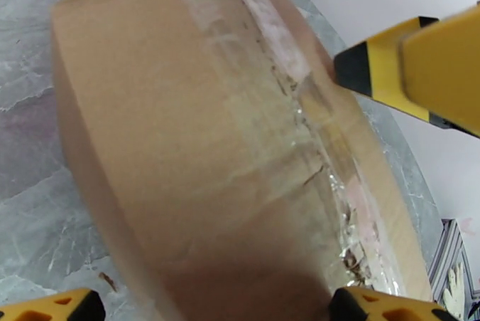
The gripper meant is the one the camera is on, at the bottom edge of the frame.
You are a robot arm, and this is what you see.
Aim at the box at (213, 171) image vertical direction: up
